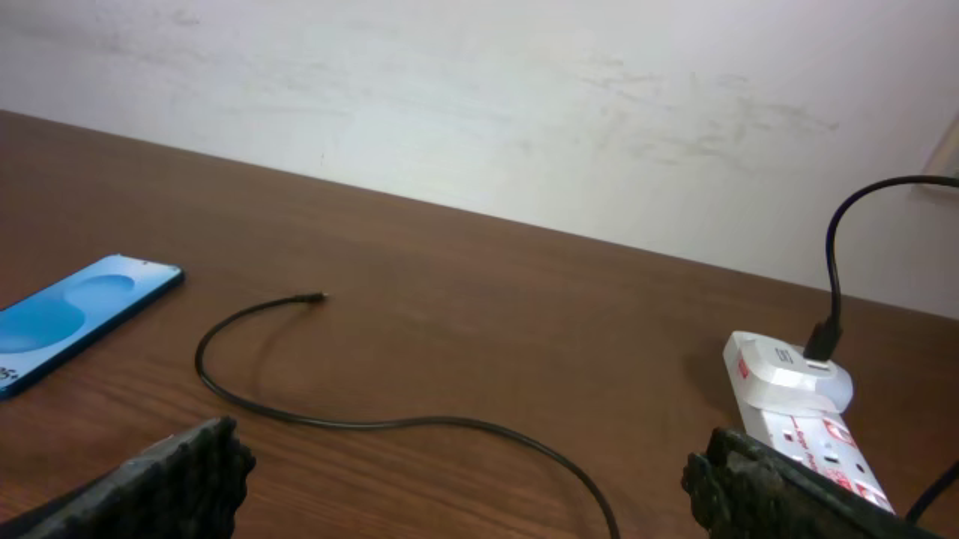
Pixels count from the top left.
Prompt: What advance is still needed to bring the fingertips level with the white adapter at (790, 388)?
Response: 191 mm

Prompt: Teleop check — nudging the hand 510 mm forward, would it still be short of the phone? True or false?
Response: False

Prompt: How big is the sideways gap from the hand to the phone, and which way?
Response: Left by 301 mm

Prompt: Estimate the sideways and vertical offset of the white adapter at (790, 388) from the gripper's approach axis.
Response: Right by 210 mm and down by 137 mm

